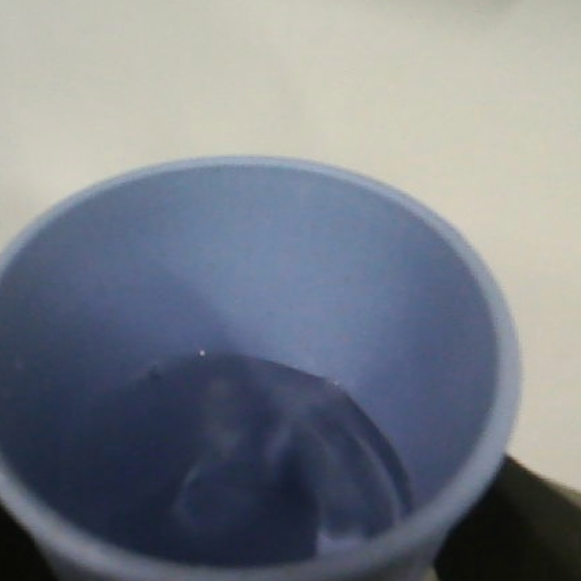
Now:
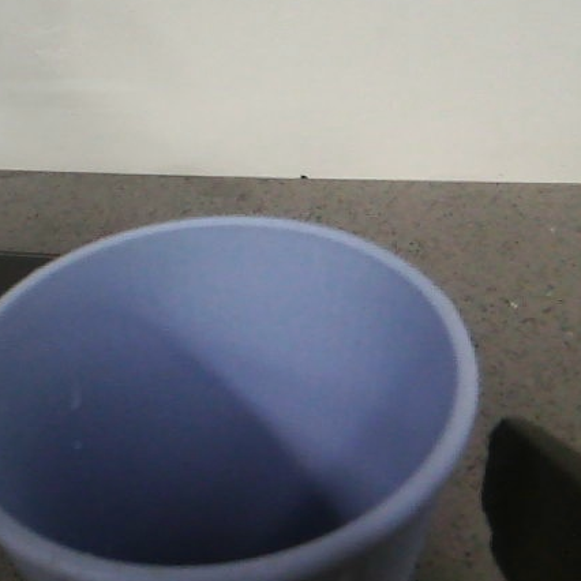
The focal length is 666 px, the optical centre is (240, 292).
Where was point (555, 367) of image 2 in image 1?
out of view
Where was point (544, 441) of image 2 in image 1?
on the gripper
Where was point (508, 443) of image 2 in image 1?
on the gripper
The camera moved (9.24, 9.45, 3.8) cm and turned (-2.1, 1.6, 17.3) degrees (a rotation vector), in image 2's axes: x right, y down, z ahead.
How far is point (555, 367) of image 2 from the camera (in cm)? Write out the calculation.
Same point in image 1: out of view, so can't triangulate
Depth ≈ 25.5 cm
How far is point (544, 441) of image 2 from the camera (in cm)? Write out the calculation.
Same point in image 1: it moves with the camera, so can't triangulate
Depth ≈ 10.4 cm
